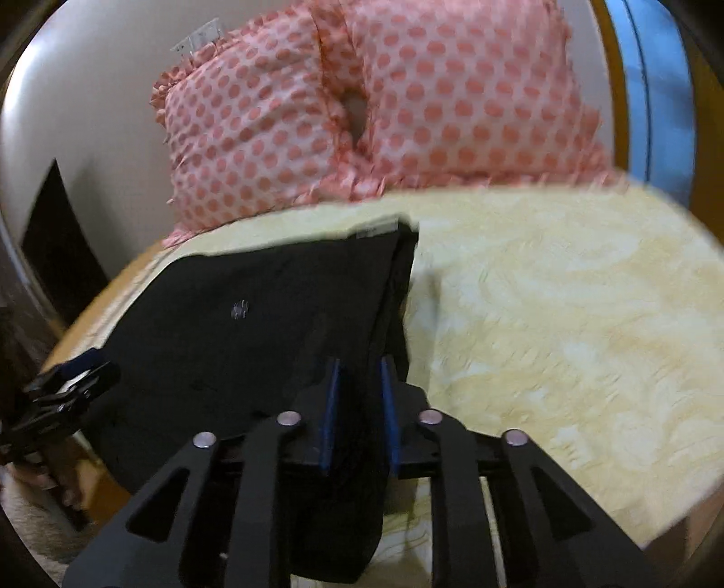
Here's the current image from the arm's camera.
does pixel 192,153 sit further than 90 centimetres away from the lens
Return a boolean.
false
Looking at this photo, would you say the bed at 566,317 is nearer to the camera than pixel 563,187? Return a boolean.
true
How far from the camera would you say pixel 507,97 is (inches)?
That's 11.2 inches.
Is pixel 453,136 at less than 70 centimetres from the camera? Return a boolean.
true
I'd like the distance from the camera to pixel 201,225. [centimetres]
It's about 53.4 centimetres away.
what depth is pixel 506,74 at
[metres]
Roughly 0.267 metres.
